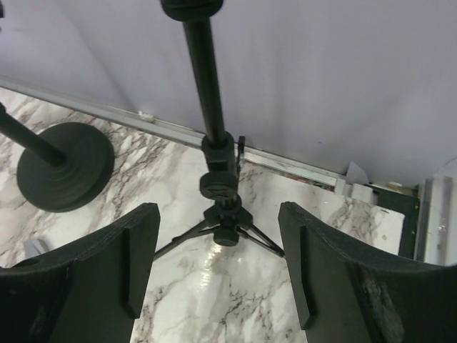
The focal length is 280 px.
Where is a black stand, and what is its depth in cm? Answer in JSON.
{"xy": [66, 164], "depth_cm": 31.0}
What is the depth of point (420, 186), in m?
0.313
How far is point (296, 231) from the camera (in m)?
0.115
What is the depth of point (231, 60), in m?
0.244
